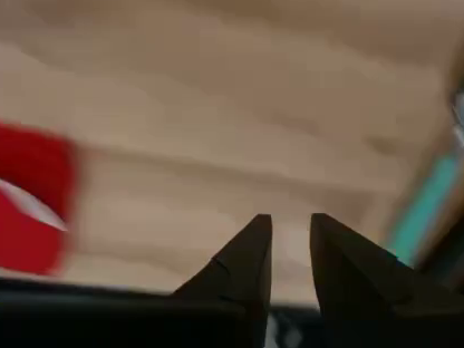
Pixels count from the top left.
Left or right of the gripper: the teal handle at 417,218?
right

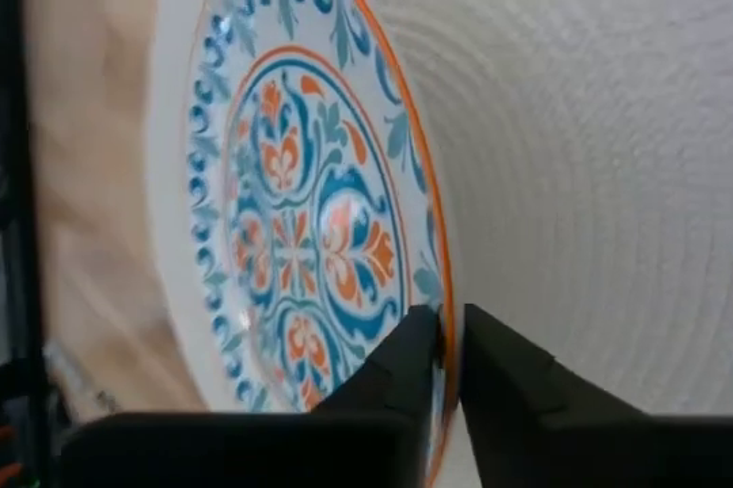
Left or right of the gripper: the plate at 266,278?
left

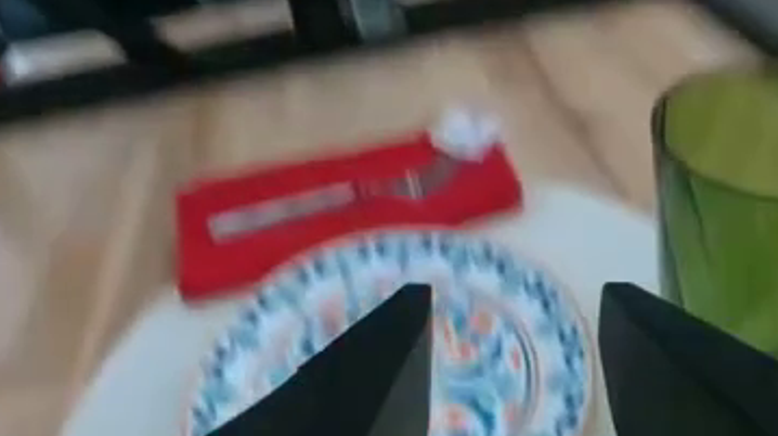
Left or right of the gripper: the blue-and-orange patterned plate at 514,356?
right

